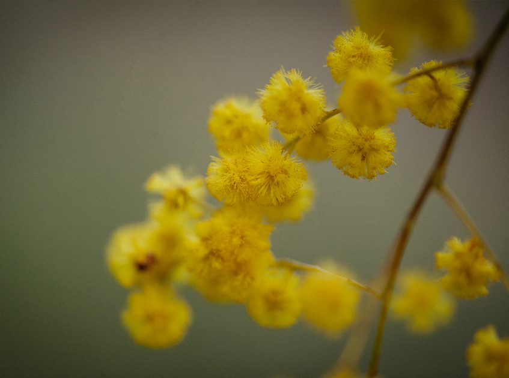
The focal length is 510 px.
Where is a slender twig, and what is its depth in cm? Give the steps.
Position in the image: (320, 269)
Endpoints: (277, 260), (380, 293)
Span in the image = √((380 - 277)² + (293 - 260)²) = 108 px
Real span ≈ 1.2 cm
Distance from the camera = focal length × real span / span in the image = 510 × 1.2 / 108 = 5.7 cm
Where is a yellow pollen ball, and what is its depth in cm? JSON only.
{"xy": [157, 317], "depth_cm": 6.1}
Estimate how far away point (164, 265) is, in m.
0.063
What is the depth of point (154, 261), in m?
0.062
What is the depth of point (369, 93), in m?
0.042
